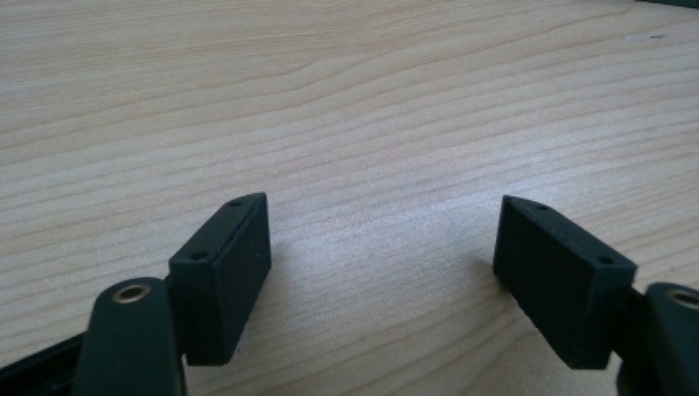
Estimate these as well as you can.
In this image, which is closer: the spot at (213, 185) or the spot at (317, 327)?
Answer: the spot at (317, 327)
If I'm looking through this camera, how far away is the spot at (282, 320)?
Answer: 101 millimetres
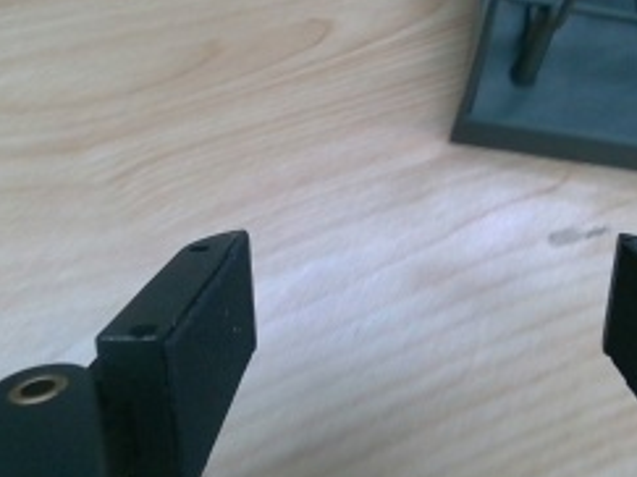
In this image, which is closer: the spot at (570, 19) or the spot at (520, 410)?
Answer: the spot at (520, 410)
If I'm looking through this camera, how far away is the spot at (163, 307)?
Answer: 73 millimetres
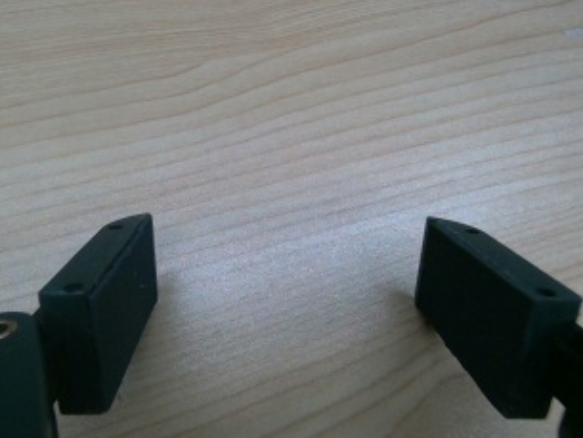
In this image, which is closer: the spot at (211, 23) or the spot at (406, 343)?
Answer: the spot at (406, 343)
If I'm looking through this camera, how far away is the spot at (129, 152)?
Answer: 127 millimetres
